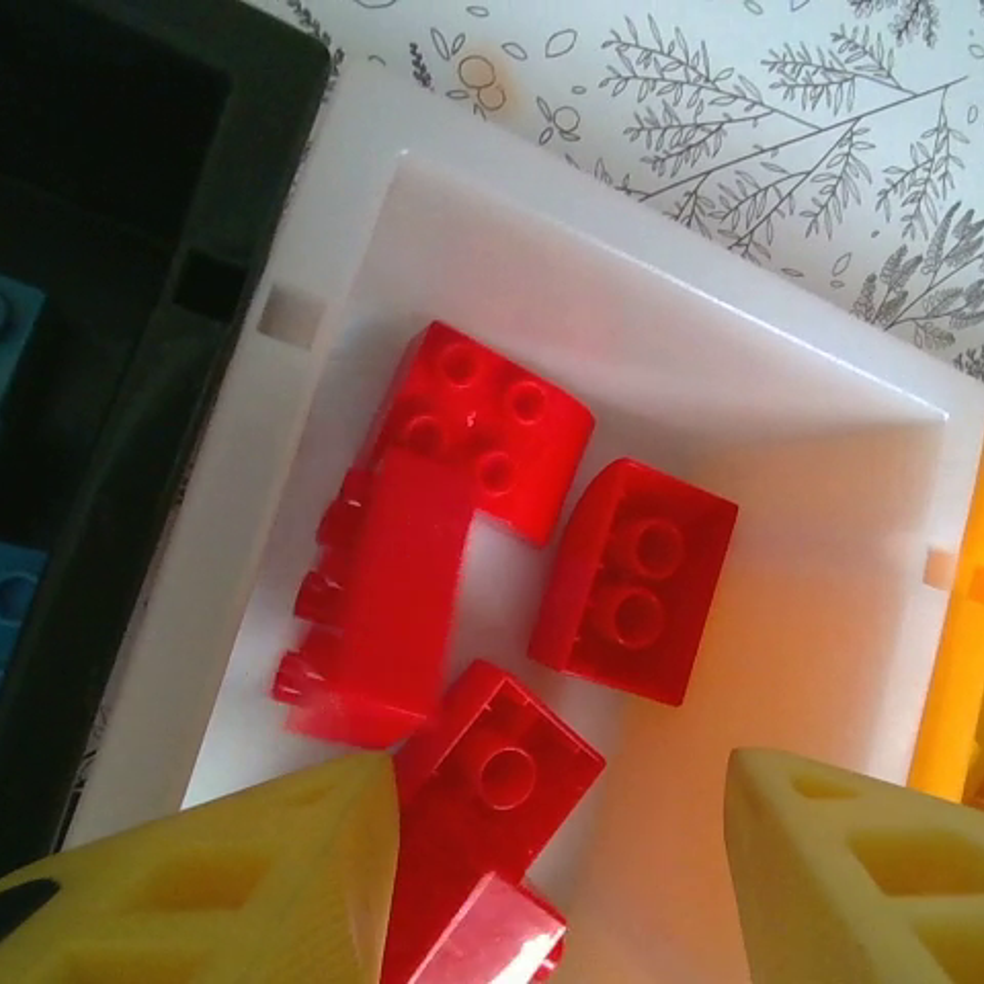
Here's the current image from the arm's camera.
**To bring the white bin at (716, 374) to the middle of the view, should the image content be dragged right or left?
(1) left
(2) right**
(1) left

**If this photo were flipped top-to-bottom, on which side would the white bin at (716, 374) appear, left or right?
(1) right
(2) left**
(1) right

